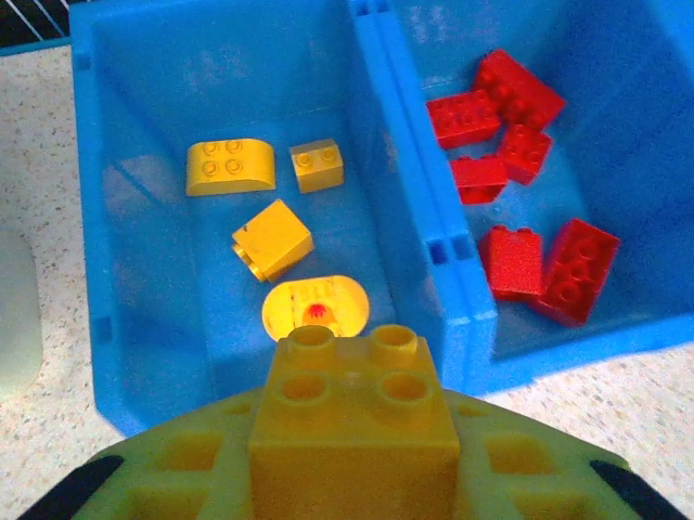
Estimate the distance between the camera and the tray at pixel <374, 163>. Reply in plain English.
It's about 23.9 cm away.
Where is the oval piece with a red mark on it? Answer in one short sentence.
It is in the left blue bin.
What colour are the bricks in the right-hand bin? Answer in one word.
Red
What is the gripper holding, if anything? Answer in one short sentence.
The gripper is holding a yellow toy brick with studs on top.
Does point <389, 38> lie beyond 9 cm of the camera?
Yep
